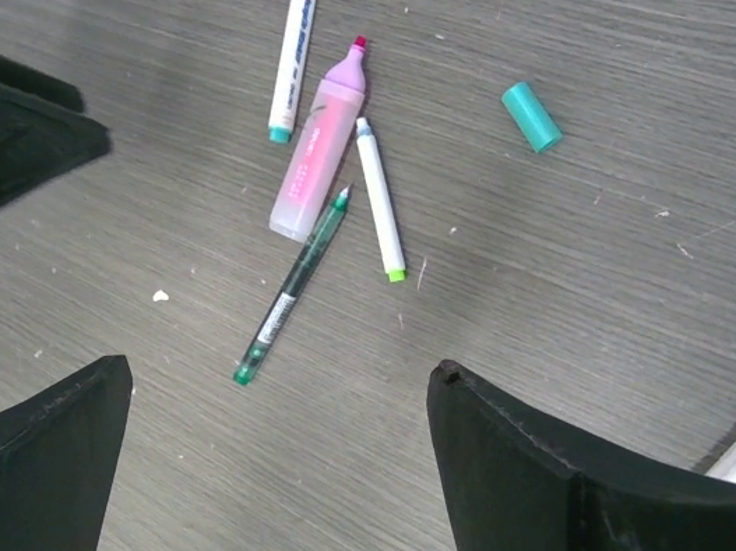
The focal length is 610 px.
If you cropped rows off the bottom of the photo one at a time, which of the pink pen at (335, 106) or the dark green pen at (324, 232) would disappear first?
The dark green pen.
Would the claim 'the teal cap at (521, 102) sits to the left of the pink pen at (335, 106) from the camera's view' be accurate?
No.
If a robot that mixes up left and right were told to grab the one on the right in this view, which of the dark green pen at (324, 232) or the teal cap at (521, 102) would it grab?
The dark green pen.
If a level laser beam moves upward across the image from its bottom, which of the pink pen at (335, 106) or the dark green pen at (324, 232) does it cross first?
The dark green pen.
